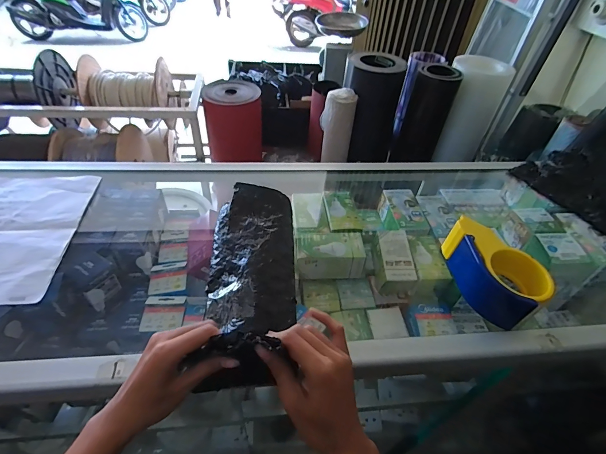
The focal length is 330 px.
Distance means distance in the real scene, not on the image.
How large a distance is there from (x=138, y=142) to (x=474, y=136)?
1514 millimetres

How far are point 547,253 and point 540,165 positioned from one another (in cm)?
25.3

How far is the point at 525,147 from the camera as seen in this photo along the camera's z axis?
1.15 m

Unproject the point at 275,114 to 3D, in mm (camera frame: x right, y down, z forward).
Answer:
(-141, -585, 1716)

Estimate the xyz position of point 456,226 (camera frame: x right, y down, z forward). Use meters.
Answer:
(0.214, 0.000, 0.460)

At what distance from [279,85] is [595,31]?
1449 mm

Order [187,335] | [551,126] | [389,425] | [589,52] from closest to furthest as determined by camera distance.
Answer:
[187,335]
[389,425]
[551,126]
[589,52]

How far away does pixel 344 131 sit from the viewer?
1.38 metres

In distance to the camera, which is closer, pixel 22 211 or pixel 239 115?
pixel 22 211

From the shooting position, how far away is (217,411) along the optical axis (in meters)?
0.54

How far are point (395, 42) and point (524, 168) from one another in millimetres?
2155

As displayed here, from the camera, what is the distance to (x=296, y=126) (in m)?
1.74

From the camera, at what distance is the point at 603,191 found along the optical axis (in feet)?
2.15

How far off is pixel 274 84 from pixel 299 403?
1677 mm

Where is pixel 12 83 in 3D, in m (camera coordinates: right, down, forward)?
(-1.115, -0.553, 1.272)

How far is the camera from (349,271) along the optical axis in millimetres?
589

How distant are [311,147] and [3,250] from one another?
1.37 meters

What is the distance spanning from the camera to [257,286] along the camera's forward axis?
0.35 meters

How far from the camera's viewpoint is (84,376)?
0.34m

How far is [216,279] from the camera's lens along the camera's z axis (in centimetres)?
39.4

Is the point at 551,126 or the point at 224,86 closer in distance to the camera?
the point at 551,126

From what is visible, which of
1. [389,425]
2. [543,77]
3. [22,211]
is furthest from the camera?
[543,77]

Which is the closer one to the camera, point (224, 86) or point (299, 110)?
point (224, 86)
